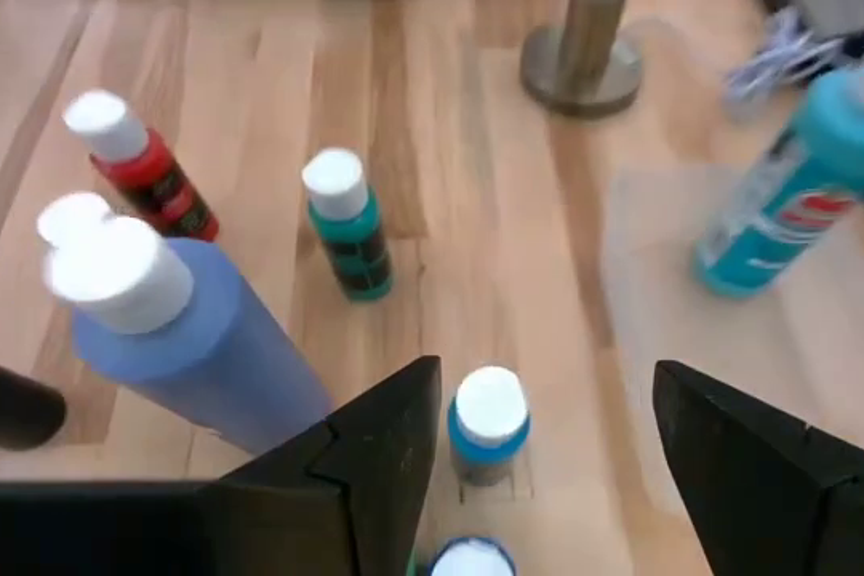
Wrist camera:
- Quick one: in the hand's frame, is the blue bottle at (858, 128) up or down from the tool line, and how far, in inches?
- It's 1.7 inches up.
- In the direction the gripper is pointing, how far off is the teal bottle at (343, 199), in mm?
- It's 138 millimetres.
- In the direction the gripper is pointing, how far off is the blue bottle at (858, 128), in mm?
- It's 126 millimetres.
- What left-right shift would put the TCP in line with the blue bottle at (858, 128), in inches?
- About 5.3 inches to the right, I think.
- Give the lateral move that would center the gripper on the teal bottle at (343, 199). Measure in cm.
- 8.3 centimetres to the left, approximately.
